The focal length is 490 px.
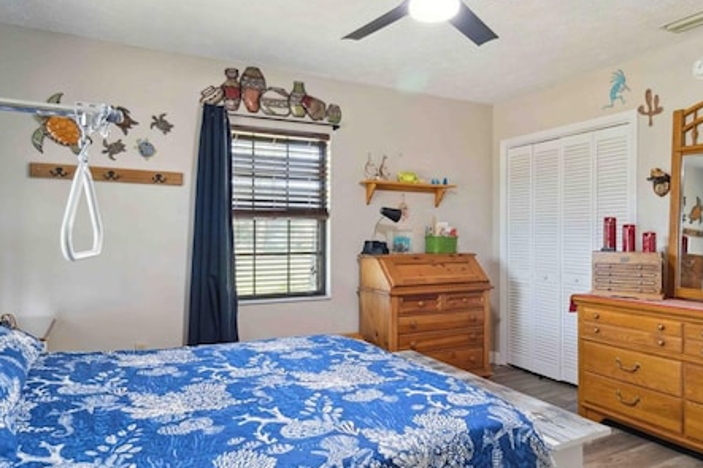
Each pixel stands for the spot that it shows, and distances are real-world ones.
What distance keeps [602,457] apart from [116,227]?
328 centimetres

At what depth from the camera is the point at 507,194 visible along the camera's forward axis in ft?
14.9

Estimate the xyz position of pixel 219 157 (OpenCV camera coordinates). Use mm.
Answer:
(-916, -531, 3458)

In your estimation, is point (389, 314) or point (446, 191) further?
point (446, 191)

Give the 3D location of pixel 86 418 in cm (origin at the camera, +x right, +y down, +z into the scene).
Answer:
(-82, 57, 153)

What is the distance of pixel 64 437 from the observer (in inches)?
54.6

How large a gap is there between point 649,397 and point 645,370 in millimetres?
154

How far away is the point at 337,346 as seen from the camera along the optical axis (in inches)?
100

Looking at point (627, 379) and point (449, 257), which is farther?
point (449, 257)

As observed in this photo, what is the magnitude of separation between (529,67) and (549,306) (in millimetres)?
1952

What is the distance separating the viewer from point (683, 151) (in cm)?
308

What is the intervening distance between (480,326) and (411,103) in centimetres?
199

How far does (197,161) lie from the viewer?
11.5 feet

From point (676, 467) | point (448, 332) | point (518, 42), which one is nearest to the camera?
point (676, 467)

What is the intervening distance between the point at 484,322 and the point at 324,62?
240cm

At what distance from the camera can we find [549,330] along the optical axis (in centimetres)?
407

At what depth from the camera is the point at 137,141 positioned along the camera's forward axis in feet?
11.0

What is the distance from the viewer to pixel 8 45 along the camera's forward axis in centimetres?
305

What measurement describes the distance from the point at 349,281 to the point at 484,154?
6.02 ft

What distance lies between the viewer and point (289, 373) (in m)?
2.05

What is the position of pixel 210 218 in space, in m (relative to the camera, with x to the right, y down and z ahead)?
(-0.98, -0.11, 3.43)

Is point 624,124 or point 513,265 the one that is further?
point 513,265

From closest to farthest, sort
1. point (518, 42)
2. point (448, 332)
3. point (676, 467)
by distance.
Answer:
1. point (676, 467)
2. point (518, 42)
3. point (448, 332)
